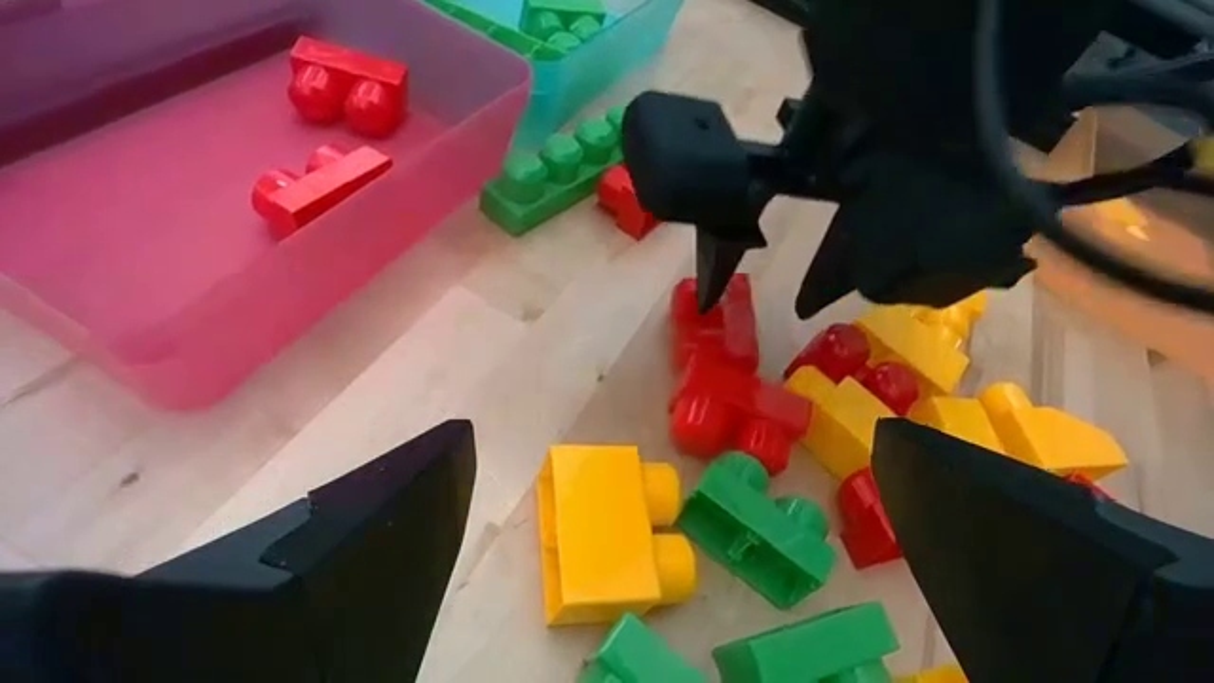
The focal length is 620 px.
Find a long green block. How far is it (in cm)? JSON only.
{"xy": [545, 181], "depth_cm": 36.2}
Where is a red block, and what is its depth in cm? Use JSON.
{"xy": [348, 84], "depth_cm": 36.9}
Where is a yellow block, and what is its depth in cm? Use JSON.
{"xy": [1048, 437], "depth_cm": 33.1}
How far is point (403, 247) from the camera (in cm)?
33.2
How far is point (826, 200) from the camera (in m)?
0.25
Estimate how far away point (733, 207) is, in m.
0.24
